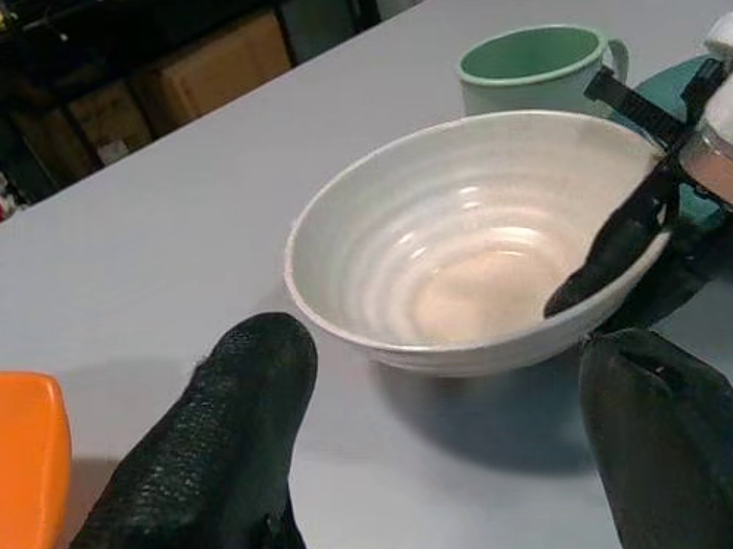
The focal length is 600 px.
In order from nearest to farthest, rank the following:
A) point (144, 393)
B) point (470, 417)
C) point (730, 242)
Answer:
point (730, 242) → point (470, 417) → point (144, 393)

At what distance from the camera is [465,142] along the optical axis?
1.050 ft

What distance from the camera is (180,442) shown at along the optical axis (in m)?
0.064

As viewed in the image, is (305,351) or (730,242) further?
(730,242)

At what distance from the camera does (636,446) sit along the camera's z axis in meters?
0.078

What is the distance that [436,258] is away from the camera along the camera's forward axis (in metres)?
0.317

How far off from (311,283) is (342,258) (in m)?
0.030

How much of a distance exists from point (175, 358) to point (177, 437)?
11.43 inches

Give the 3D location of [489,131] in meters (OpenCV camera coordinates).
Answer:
(0.065, -0.075, 0.317)

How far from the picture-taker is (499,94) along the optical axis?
328 mm

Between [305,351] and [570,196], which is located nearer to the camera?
[305,351]

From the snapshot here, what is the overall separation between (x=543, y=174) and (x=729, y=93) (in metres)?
0.158

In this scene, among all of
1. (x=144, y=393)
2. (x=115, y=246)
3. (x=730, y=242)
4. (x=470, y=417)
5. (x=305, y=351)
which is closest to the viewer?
(x=305, y=351)

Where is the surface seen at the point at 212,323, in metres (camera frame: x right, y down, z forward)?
(-0.090, 0.029, 0.355)

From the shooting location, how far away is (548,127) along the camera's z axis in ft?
0.989

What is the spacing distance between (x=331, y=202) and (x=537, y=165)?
10.8 cm

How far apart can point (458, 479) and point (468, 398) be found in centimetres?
3.9

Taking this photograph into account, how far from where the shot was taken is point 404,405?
26.7 cm

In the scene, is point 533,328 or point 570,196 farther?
point 570,196

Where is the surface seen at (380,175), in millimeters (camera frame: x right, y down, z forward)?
(8, -51, 317)

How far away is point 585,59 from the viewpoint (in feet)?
1.035

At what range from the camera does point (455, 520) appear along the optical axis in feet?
0.720

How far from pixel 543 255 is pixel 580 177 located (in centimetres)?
4.2
